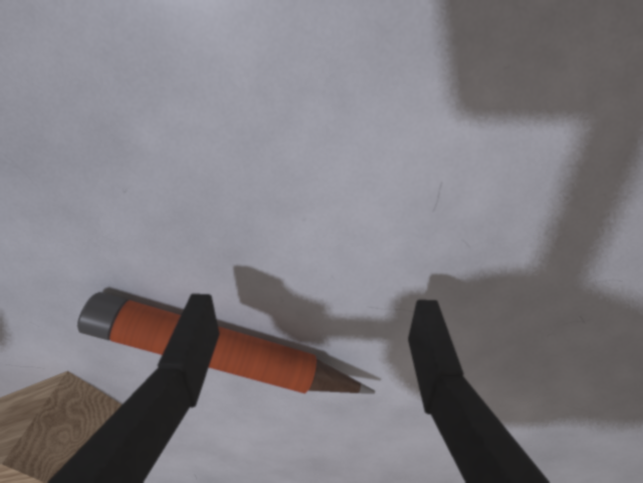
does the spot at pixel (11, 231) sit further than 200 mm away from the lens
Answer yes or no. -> no
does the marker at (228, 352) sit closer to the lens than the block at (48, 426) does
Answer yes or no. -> yes
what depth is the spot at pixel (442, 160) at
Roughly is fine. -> roughly 103 mm
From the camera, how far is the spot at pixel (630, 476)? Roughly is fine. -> roughly 217 mm
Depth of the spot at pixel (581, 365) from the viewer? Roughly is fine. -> roughly 156 mm
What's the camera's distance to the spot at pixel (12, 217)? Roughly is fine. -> roughly 124 mm
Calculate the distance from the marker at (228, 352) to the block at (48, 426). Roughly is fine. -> roughly 100 mm
